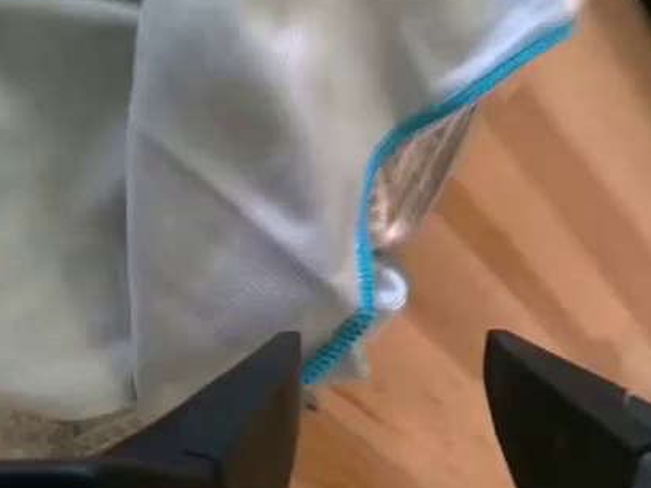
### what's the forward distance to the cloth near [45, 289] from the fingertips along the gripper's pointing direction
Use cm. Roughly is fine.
I'd say 4 cm.

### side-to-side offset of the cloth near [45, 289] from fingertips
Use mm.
98 mm left.

